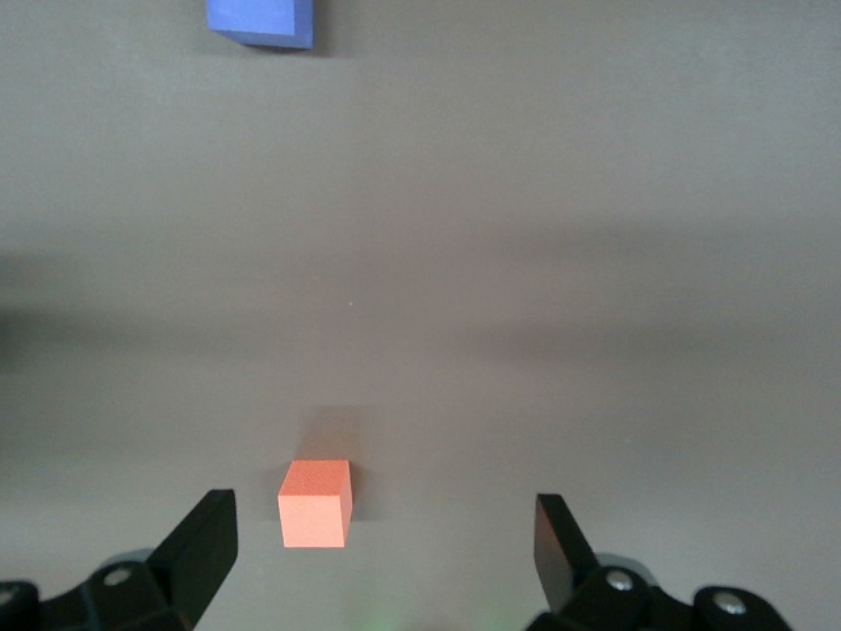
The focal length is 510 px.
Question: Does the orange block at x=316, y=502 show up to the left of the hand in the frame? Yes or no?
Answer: yes

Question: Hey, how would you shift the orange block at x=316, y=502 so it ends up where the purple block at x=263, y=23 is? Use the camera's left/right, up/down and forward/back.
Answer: left by 0.3 in; up by 14.9 in; back by 5.5 in

